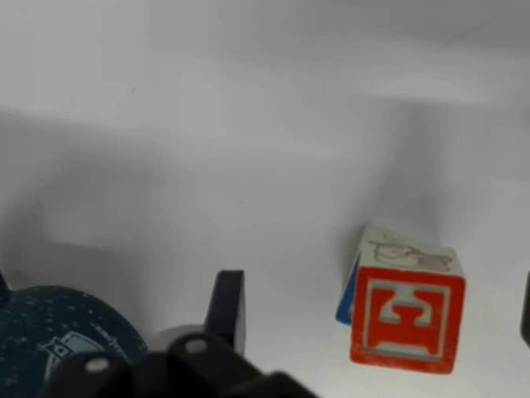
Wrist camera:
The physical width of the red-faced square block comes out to 1.2 inches.
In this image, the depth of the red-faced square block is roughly 6.3 inches.
